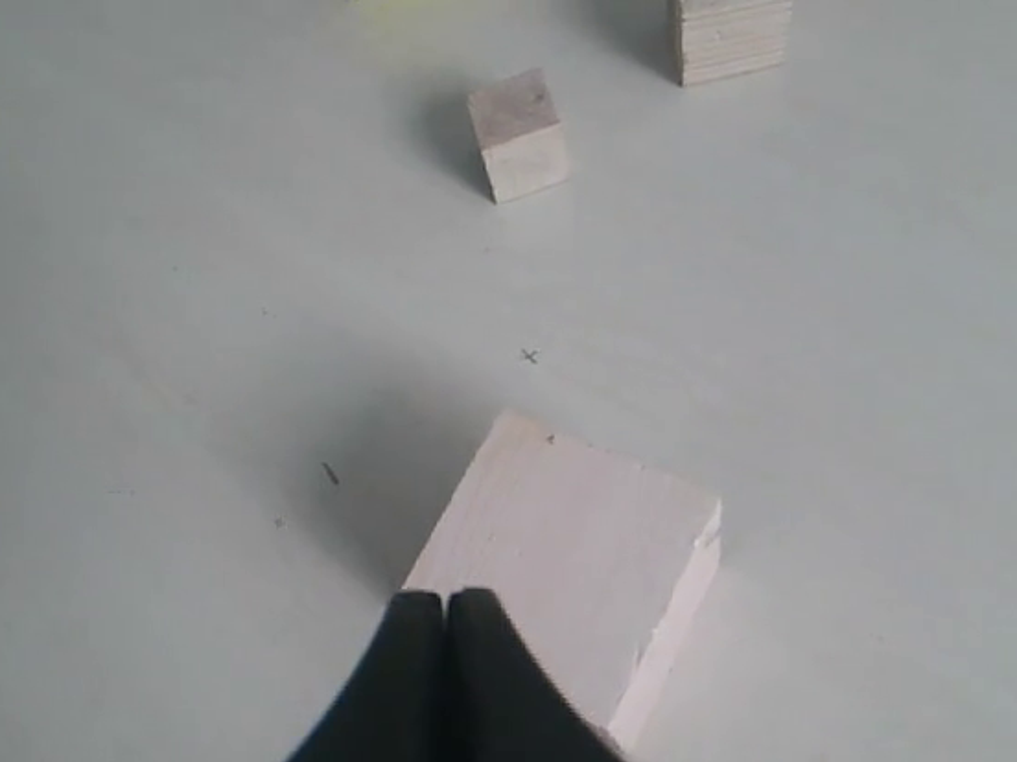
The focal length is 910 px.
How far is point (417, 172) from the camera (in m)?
0.48
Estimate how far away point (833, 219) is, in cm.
40.8
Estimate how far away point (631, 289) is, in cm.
41.8
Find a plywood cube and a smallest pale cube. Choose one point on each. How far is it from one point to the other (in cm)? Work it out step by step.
Plywood cube: at (724, 37), depth ≈ 43.7 cm
Smallest pale cube: at (513, 111), depth ≈ 43.3 cm
Difference in the image plane ≈ 10.7 cm
Depth difference = 43.7 - 43.3 = 0.4 cm
Total distance = √(difference in the image plane² + depth difference²) = √(10.7² + 0.4²) = 10.7 cm
